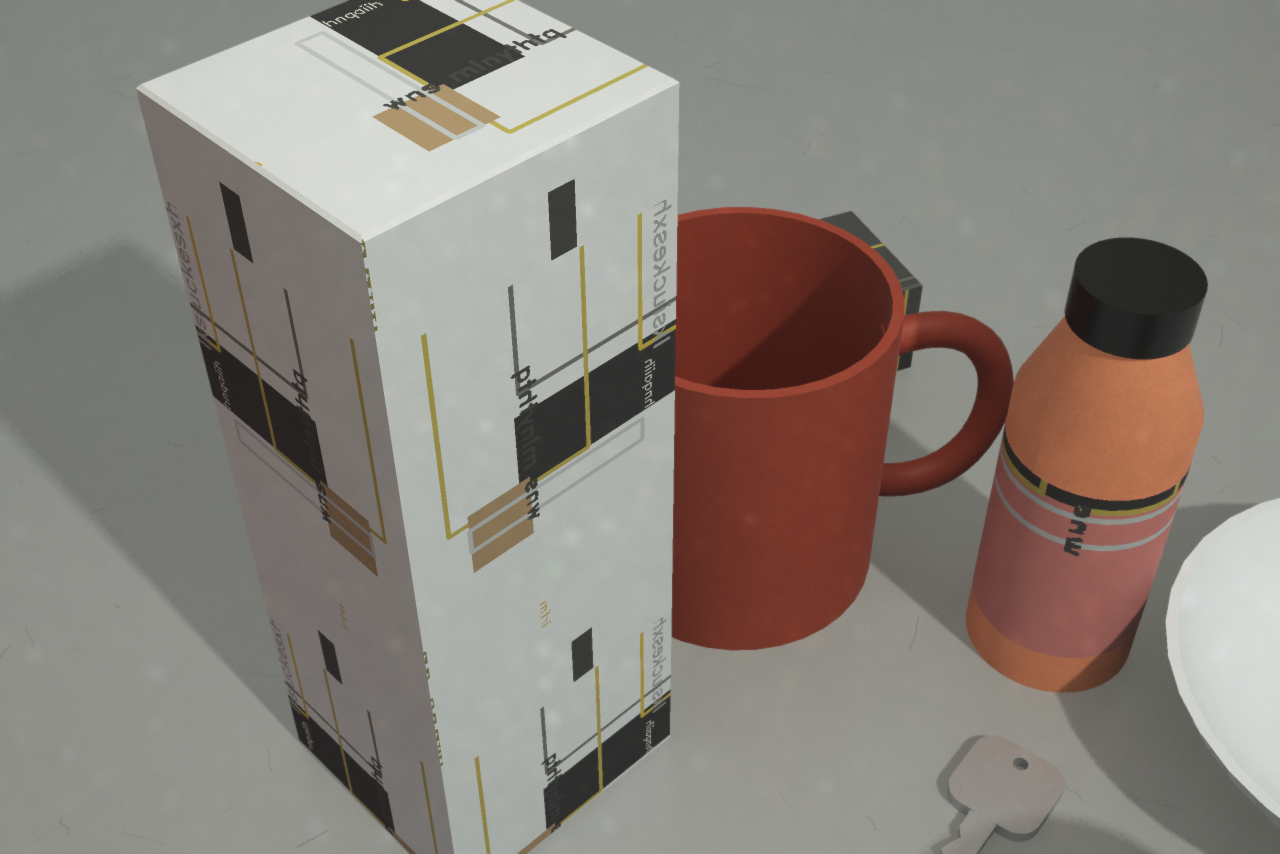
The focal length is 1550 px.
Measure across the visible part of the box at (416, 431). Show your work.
True size ≈ 10.1 cm
Edges: (234, 477), (674, 367)
Size in the image = √((674 - 234)² + (477 - 367)²) = 454 px
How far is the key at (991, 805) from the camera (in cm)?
38.4
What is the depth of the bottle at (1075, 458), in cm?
37.1
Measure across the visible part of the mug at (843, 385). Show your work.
True size ≈ 10.9 cm
Edges: (840, 615), (846, 231)
Size in the image = √((846 - 840)² + (615 - 231)²) = 384 px
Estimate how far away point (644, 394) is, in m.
0.323
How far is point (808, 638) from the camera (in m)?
0.439
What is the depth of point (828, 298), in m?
0.439
